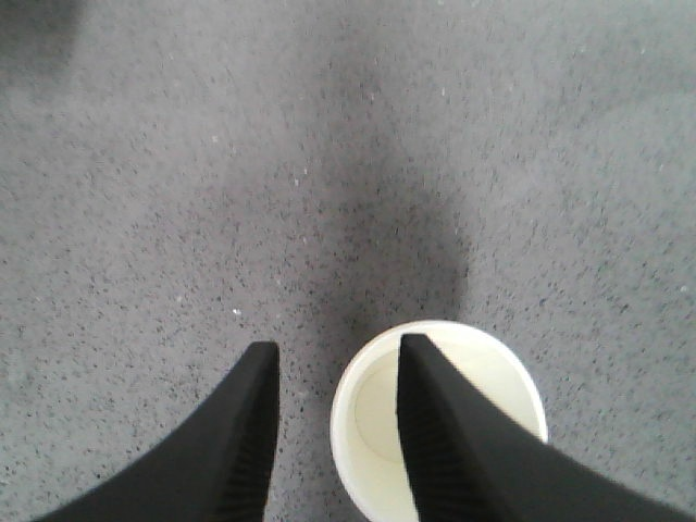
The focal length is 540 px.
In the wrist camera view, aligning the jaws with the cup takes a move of 7.5 centimetres right and 7.0 centimetres down.
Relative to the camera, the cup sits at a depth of 23.2 centimetres.
